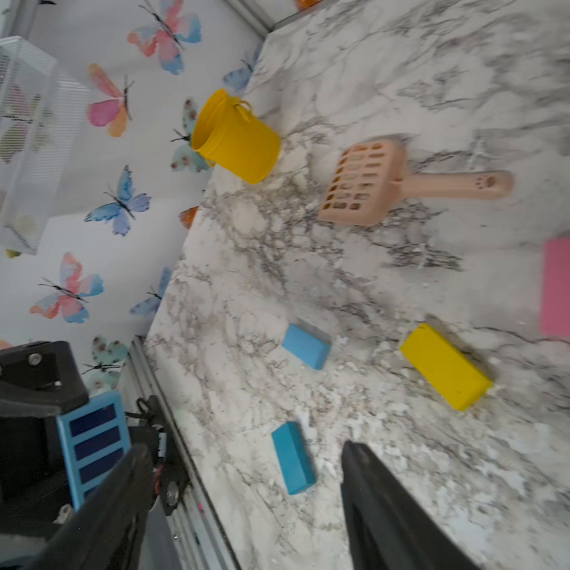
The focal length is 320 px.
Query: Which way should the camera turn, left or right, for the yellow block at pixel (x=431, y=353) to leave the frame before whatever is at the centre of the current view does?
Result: left
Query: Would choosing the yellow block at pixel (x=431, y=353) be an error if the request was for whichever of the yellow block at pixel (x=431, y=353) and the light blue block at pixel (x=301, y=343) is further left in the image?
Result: yes
